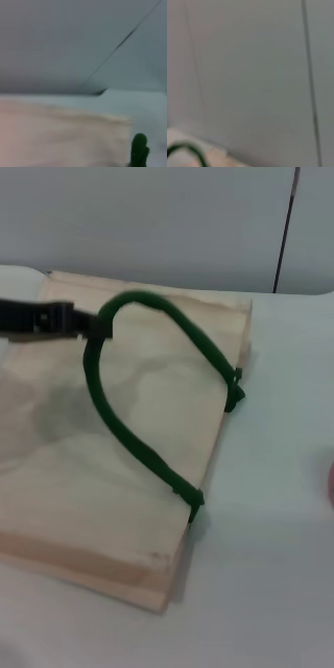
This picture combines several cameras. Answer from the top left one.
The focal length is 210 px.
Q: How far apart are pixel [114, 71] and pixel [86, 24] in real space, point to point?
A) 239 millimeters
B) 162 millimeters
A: B)
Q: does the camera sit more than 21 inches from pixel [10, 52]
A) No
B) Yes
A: A)
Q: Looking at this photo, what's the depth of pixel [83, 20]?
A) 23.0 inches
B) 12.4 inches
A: B)
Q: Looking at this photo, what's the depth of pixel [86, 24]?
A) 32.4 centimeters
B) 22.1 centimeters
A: A)
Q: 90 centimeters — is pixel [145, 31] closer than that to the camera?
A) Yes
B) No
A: A)
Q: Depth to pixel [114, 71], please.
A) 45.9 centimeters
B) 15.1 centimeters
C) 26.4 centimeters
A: A)
